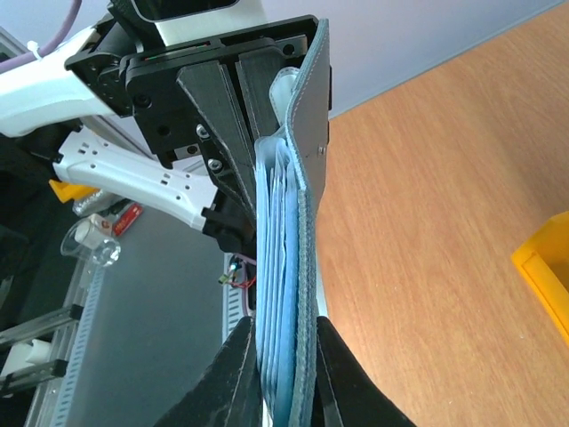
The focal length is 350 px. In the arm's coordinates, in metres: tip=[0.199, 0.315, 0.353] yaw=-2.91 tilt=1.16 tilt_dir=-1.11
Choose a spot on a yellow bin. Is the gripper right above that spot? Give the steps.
Yellow bin: pixel (542, 258)
Spot straight below the gripper: (284, 334)
Offset right in the picture ≈ 0.133 m
Offset up in the picture ≈ 0.147 m
Picture right, in the arm's axes = (cos(yaw), sin(yaw)) = (cos(-2.91), sin(-2.91)) = (-0.973, -0.230)
Picture up, in the arm's axes = (-sin(yaw), cos(yaw)) = (0.230, -0.973)
Move = offset right × picture right + offset up × picture up = 0.133 × (-0.973, -0.230) + 0.147 × (0.230, -0.973) = (-0.096, -0.174) m
New position = tip + move = (0.199, 0.315) + (-0.096, -0.174) = (0.103, 0.141) m
Length of the move = √((-0.096)² + (-0.174)²) = 0.199 m
Lined up (within 0.02 m)? 0.199 ≥ 0.02, so no
